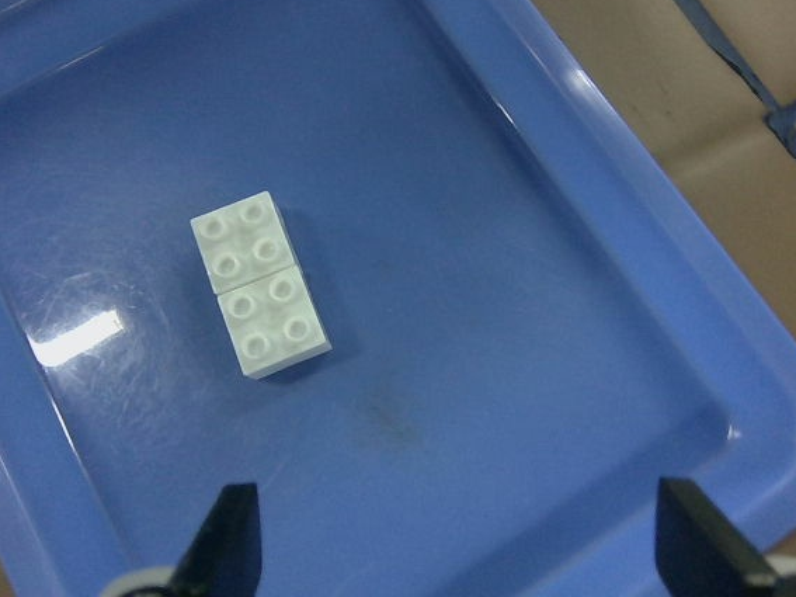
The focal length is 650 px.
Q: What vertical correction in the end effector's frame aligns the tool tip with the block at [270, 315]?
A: 2.8cm up
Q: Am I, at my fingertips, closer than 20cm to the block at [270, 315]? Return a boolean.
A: True
